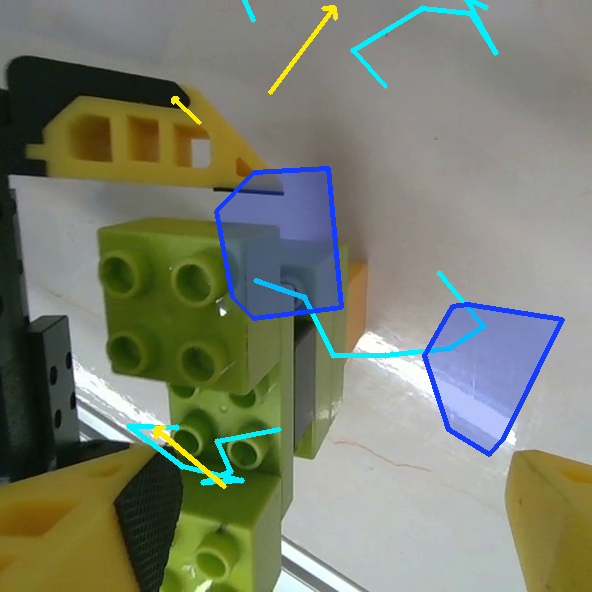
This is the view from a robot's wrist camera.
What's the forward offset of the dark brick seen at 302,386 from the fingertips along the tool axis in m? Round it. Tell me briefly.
The dark brick seen at 302,386 is 0.04 m ahead.
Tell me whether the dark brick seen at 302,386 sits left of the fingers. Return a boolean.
True
